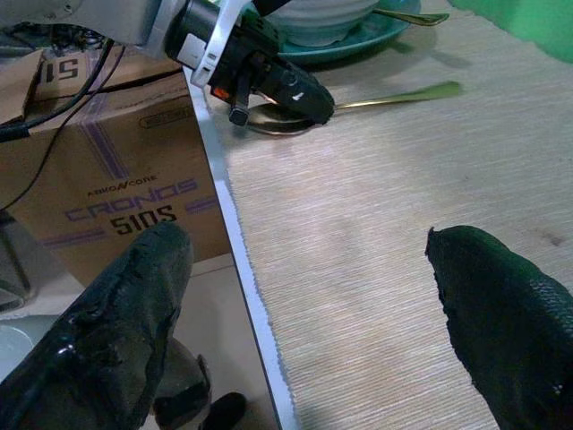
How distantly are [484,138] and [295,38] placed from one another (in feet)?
0.644

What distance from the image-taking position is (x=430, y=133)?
0.277m

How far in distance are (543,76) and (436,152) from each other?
147mm

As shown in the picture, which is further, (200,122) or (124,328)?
(200,122)

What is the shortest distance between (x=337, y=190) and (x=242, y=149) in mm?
86

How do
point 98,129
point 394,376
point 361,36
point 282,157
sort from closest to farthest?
point 394,376, point 282,157, point 361,36, point 98,129

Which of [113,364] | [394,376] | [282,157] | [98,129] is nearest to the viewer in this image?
[113,364]

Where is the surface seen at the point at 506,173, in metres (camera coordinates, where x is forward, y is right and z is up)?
(0.243, 0.150, 0.026)

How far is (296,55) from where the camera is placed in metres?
0.324

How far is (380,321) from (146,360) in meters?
0.139

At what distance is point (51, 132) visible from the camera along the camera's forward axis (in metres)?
0.634

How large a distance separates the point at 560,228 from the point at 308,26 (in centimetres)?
25.7

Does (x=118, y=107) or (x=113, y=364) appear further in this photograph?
(x=118, y=107)

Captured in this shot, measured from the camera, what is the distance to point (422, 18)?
305 mm

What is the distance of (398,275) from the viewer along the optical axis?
0.655ft

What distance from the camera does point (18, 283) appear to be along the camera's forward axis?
1.025 m

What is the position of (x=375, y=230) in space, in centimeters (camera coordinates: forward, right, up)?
(22.1, 5.5, -1.2)

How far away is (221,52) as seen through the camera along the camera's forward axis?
236 mm

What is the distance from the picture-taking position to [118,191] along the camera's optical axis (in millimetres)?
750

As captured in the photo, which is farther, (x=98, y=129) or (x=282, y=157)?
(x=98, y=129)

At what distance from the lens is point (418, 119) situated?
28.9 centimetres

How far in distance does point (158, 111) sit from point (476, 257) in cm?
66.5

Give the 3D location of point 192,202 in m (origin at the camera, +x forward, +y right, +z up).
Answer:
(0.820, -0.213, 0.020)
